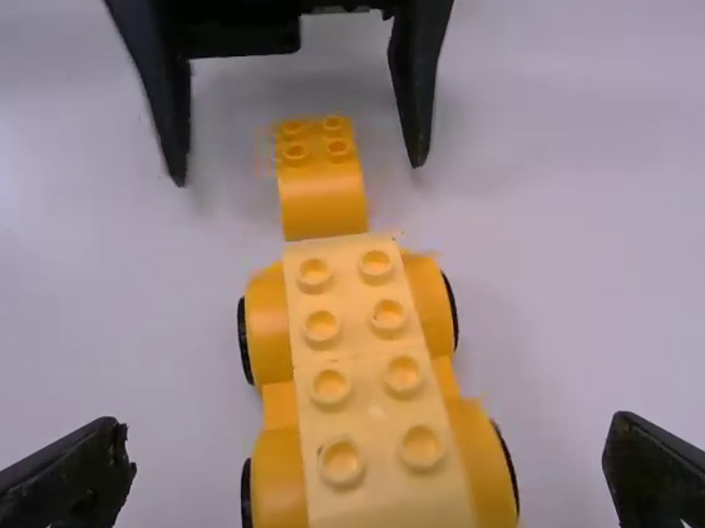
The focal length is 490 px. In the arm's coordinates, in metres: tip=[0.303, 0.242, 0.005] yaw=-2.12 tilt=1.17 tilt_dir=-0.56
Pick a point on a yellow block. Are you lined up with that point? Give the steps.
Yellow block: at (388, 494)
Where the gripper would land if lowered straight down: (366, 453)
Error right in the picture ≈ 0.005 m
Error up in the picture ≈ -0.008 m
Picture right, in the arm's axes = (cos(yaw), sin(yaw)) = (cos(-2.12), sin(-2.12)) = (-0.522, -0.853)
Picture up, in the arm's axes = (-sin(yaw), cos(yaw)) = (0.853, -0.522)
Move = error right × picture right + error up × picture up = 0.005 × (-0.522, -0.853) + (-0.008) × (0.853, -0.522) = (-0.009, 0.000) m
New position = tip + move = (0.303, 0.242) + (-0.009, 0.000) = (0.294, 0.242) m
Length of the move = √((-0.009)² + 0.000²) = 0.009 m
Lined up (within 0.02 m)? 0.009 < 0.02, so yes
